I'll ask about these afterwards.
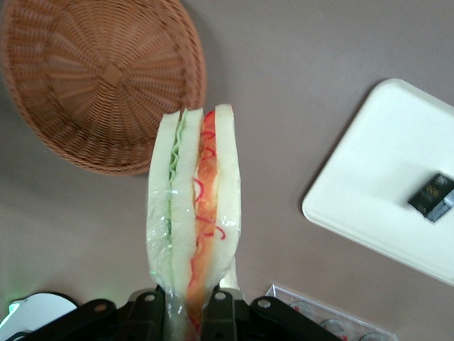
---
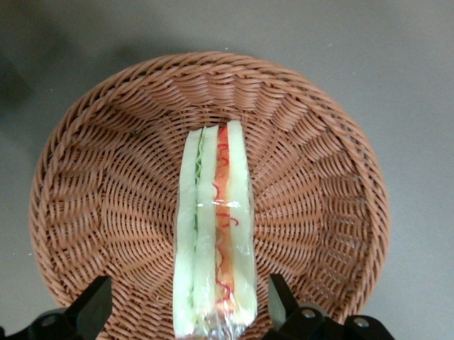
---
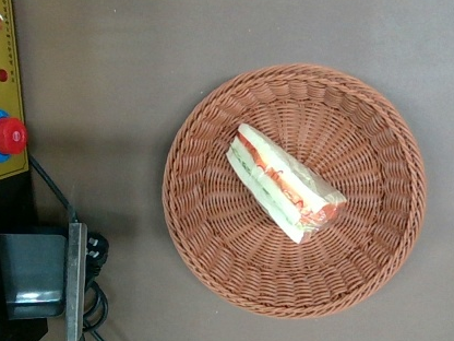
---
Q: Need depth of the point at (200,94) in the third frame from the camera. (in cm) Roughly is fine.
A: ~52 centimetres.
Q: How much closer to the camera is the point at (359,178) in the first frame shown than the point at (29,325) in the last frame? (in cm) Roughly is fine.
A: 9 centimetres.
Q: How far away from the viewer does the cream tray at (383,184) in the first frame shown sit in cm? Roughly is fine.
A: ~48 centimetres.
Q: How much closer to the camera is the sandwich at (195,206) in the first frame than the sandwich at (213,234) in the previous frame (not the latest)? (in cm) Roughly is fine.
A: 4 centimetres.
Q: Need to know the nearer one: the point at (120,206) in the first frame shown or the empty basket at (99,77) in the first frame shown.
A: The empty basket at (99,77) in the first frame shown.
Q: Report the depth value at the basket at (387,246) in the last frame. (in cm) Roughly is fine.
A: ~48 centimetres.
